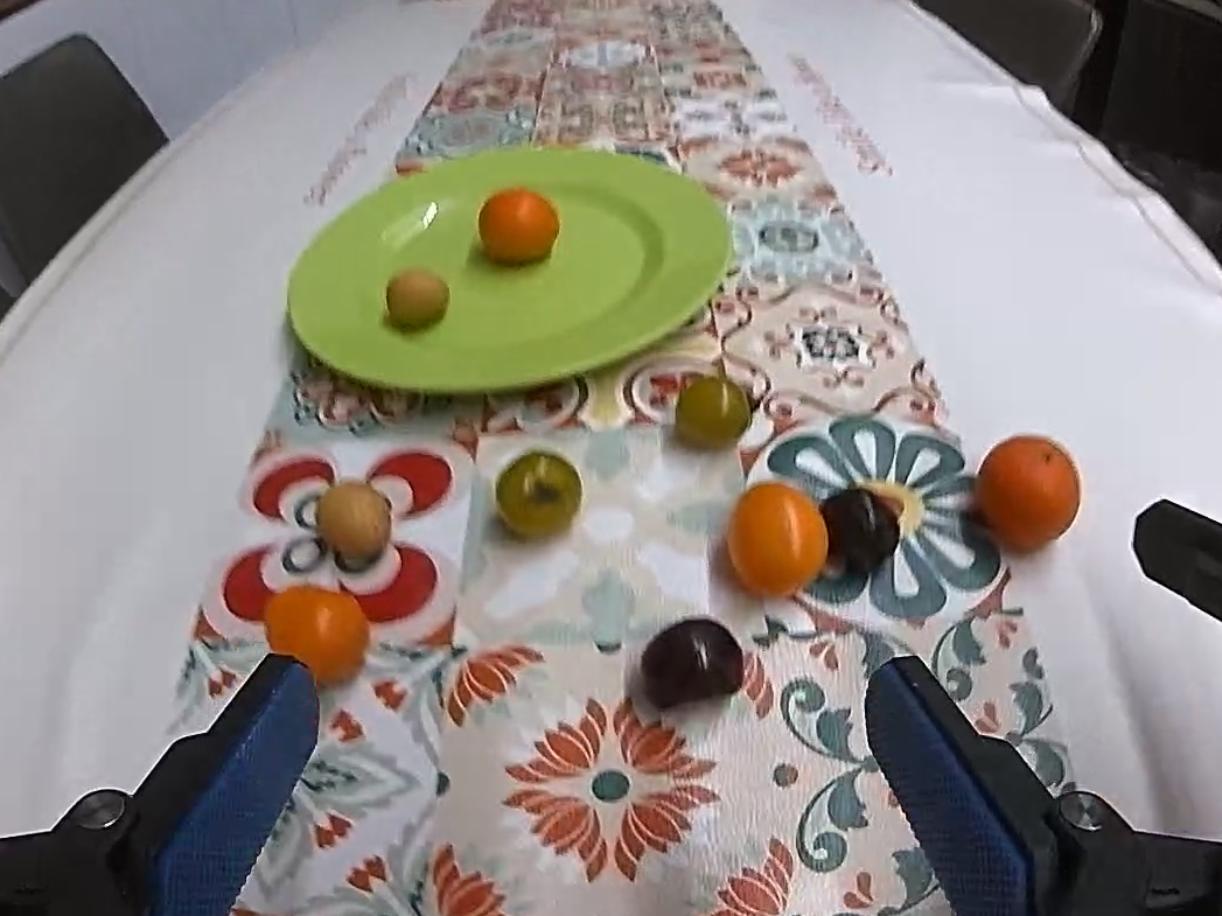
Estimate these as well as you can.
Query: To drag the dark fruit at (693, 663) away from the small orange at (1024, 484), should I pull it leftward in the picture?
(1) no (2) yes
Result: (2) yes
Query: If the small orange at (1024, 484) should be pushed toward the dark fruit at (693, 663), do the fingers go on its right or left side in the camera image?
(1) right (2) left
Result: (1) right
